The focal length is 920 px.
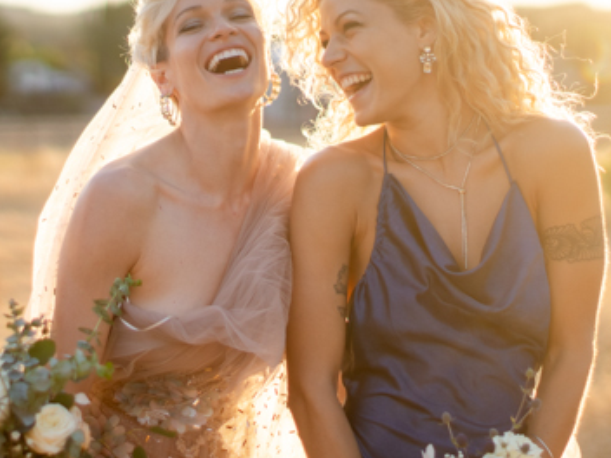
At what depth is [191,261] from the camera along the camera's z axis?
2846mm

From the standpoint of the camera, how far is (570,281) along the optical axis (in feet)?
9.02

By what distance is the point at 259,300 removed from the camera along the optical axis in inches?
108

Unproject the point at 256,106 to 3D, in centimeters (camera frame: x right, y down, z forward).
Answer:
(-16, -40, 302)

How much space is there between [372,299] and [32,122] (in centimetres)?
3436

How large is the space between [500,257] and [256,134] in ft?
2.92

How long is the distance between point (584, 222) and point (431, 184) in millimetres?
447

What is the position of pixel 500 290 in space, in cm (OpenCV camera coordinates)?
(55, 18, 270)

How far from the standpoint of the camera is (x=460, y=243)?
2.77 meters

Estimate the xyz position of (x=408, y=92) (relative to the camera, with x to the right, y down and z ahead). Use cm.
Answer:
(30, -41, 281)

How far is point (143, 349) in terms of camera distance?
107 inches

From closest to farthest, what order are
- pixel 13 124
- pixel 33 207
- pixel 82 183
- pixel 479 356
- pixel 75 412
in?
1. pixel 75 412
2. pixel 479 356
3. pixel 82 183
4. pixel 33 207
5. pixel 13 124

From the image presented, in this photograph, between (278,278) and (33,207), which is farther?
(33,207)

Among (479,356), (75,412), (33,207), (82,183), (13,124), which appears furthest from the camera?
(13,124)

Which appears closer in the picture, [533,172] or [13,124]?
[533,172]

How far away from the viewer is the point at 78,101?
45.6 meters

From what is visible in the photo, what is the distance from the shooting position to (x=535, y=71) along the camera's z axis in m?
3.04

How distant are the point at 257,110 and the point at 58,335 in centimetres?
98

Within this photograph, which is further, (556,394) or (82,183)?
(82,183)

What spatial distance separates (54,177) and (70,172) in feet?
59.1

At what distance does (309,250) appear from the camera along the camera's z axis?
9.10ft

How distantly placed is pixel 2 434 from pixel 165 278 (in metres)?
0.89

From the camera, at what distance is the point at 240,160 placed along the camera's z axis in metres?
2.99
